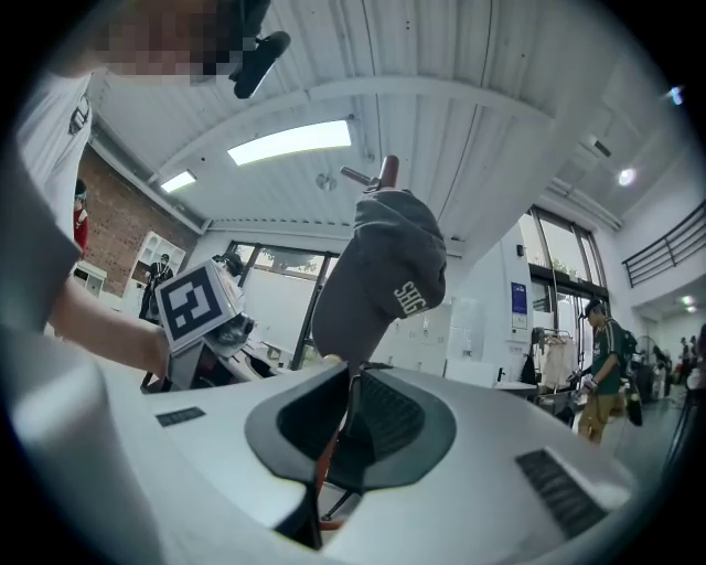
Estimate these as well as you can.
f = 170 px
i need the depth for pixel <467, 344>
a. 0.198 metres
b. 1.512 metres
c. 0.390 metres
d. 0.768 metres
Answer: b. 1.512 metres
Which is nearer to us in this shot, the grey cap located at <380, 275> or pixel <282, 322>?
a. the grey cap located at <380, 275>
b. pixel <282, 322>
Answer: a. the grey cap located at <380, 275>
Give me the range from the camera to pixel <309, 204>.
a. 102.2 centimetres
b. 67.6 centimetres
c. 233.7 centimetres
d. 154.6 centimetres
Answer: c. 233.7 centimetres
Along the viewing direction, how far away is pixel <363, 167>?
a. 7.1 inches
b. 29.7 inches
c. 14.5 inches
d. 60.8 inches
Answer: d. 60.8 inches
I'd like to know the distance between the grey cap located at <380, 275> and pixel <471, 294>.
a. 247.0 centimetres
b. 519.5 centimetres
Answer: a. 247.0 centimetres
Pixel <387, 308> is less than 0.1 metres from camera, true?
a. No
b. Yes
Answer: a. No
